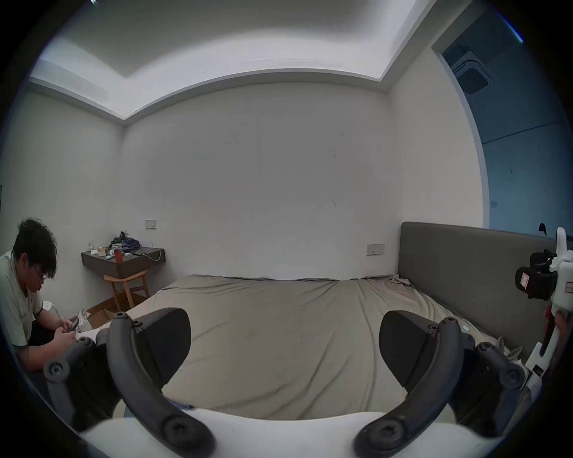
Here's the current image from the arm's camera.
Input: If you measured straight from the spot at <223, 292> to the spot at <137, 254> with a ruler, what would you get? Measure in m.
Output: It comes to 0.882 metres.
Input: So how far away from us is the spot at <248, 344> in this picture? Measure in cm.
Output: Roughly 61.5 centimetres from the viewpoint.
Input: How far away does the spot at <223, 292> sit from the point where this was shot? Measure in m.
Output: Maybe 1.119 metres.
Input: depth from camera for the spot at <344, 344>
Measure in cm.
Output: The camera is 59.7 centimetres from the spot at <344, 344>.
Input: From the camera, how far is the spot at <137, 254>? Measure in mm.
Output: Estimated at 1104 millimetres.
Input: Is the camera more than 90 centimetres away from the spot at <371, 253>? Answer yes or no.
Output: yes
